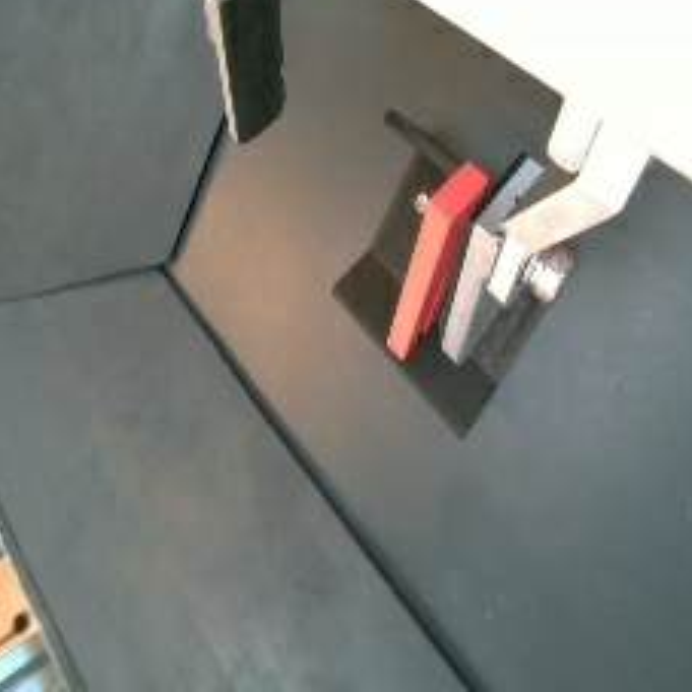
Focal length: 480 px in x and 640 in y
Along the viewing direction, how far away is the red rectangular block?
approx. 26.7 centimetres
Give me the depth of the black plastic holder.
approx. 34.9 centimetres
